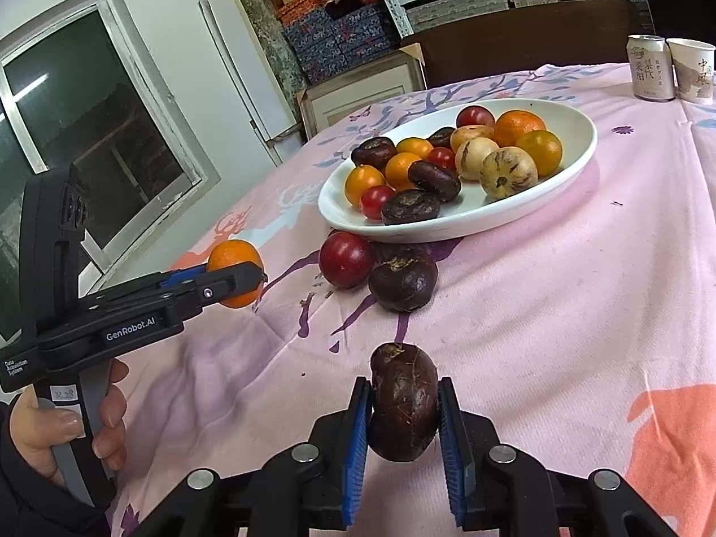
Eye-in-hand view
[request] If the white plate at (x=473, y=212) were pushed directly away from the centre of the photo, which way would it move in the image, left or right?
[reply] right
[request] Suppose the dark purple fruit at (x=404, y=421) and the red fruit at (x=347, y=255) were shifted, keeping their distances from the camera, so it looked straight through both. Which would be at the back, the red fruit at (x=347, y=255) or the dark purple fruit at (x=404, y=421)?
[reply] the red fruit
